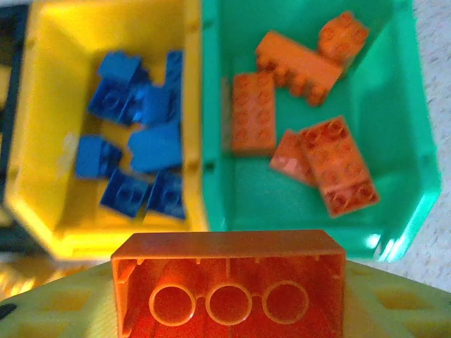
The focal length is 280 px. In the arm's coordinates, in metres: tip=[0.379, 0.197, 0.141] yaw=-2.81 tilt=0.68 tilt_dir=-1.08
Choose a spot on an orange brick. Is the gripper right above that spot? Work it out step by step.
Orange brick: at (254, 100)
Where the gripper would land: (230, 274)
Gap right in the image ≈ 0.007 m
Gap up in the image ≈ 0.111 m
Image right, in the arm's axes = (cos(yaw), sin(yaw)) = (cos(-2.81), sin(-2.81)) = (-0.946, -0.326)
Image up, in the arm's axes = (-sin(yaw), cos(yaw)) = (0.326, -0.946)
Move = gap right × image right + gap up × image up = 0.007 × (-0.946, -0.326) + 0.111 × (0.326, -0.946) = (0.030, -0.107) m
Target = tip + move = (0.379, 0.197) + (0.030, -0.107) = (0.409, 0.090) m
Length of the move = √(0.030² + (-0.107)²) = 0.111 m
Lined up (within 0.02 m)? 0.111 ≥ 0.02, so no
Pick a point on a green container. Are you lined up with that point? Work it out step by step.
Green container: at (379, 98)
Where the gripper would land: (230, 274)
Gap right in the image ≈ 0.090 m
Gap up in the image ≈ 0.097 m
Image right, in the arm's axes = (cos(yaw), sin(yaw)) = (cos(-2.81), sin(-2.81)) = (-0.946, -0.326)
Image up, in the arm's axes = (-sin(yaw), cos(yaw)) = (0.326, -0.946)
Move = gap right × image right + gap up × image up = 0.090 × (-0.946, -0.326) + 0.097 × (0.326, -0.946) = (-0.054, -0.121) m
Target = tip + move = (0.379, 0.197) + (-0.054, -0.121) = (0.325, 0.076) m
Length of the move = √((-0.054)² + (-0.121)²) = 0.133 m
Lined up (within 0.02 m)? 0.133 ≥ 0.02, so no
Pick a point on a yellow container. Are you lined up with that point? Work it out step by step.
Yellow container: at (71, 34)
Where the gripper would land: (230, 274)
Gap right in the image ≈ -0.126 m
Gap up in the image ≈ 0.160 m
Image right, in the arm's axes = (cos(yaw), sin(yaw)) = (cos(-2.81), sin(-2.81)) = (-0.946, -0.326)
Image up, in the arm's axes = (-sin(yaw), cos(yaw)) = (0.326, -0.946)
Move = gap right × image right + gap up × image up = -0.126 × (-0.946, -0.326) + 0.160 × (0.326, -0.946) = (0.171, -0.110) m
Target = tip + move = (0.379, 0.197) + (0.171, -0.110) = (0.550, 0.087) m
Length of the move = √(0.171² + (-0.110)²) = 0.203 m
Lined up (within 0.02 m)? 0.203 ≥ 0.02, so no
